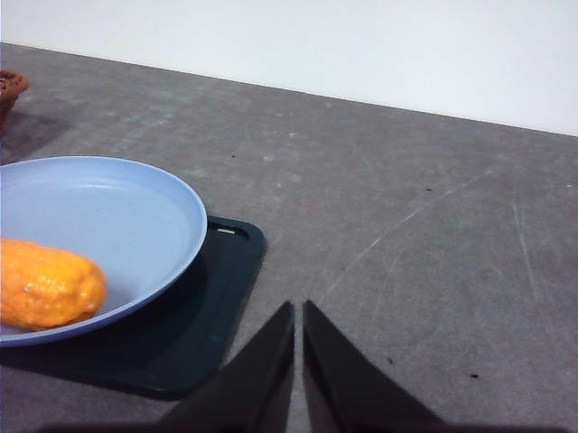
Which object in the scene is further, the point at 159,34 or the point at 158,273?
the point at 159,34

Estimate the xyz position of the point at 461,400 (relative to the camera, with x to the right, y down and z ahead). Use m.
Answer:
(0.096, 0.108, 0.238)

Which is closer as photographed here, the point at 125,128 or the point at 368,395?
the point at 368,395

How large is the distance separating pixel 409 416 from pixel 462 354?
8.93 inches

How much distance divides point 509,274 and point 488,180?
0.19 metres

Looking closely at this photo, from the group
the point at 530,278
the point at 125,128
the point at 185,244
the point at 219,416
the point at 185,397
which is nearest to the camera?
the point at 219,416

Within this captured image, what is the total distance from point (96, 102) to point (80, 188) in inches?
10.06

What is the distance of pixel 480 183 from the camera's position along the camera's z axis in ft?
1.60

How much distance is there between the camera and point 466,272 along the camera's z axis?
340 millimetres

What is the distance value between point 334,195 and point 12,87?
34.1 cm

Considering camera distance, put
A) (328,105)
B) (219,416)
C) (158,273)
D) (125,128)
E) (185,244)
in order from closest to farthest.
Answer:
(219,416) → (158,273) → (185,244) → (125,128) → (328,105)

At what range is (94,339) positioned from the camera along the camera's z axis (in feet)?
0.78

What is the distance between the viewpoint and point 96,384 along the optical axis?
218 millimetres

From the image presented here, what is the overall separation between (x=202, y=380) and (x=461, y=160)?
45.0 cm

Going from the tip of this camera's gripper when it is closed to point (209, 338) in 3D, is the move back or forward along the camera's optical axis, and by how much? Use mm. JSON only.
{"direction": "forward", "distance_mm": 123}

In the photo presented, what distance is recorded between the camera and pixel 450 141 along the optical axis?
599 mm

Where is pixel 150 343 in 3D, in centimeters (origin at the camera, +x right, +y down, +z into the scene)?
(-8.6, 7.5, 24.0)

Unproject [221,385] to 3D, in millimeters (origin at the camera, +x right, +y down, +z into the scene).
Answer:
(-14, 32, 76)

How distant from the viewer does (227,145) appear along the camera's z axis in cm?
49.5

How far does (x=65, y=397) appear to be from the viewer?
8.29 inches

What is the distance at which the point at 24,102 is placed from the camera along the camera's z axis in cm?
53.0

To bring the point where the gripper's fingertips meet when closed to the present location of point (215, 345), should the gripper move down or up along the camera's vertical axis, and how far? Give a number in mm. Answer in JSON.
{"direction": "down", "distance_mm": 48}

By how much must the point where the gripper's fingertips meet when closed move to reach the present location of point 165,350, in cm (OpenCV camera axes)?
(-7.7, 4.9, 11.4)

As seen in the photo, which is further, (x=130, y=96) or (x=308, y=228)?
(x=130, y=96)

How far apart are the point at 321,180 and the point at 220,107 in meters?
0.24

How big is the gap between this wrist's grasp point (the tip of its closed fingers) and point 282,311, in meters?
0.01

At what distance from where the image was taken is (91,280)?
22.4cm
